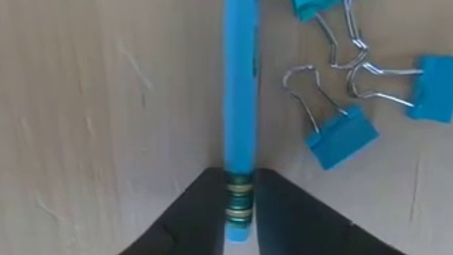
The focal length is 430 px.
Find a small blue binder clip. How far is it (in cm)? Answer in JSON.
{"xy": [344, 135], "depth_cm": 9.6}
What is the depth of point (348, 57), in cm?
9.5
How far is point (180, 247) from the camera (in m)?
0.066
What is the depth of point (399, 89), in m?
0.097
